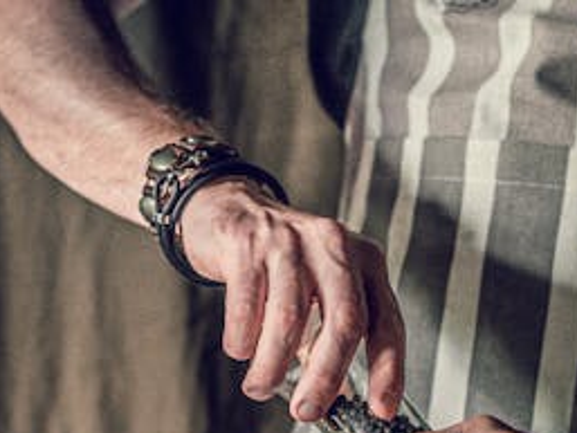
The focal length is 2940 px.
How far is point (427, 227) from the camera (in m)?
1.75
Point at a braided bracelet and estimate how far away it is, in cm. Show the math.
Location: (185, 182)
Edge pixels: (158, 243), (225, 144)
Size in the image = √((225 − 158)² + (243 − 144)²) = 120 px
Physical size ≈ 6.5 cm
Distance from the camera = focal length × physical size ÷ size in the image = 2940 × 6.5 ÷ 120 = 159.2 cm
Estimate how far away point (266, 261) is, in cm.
150.4
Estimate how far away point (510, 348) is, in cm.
172.4
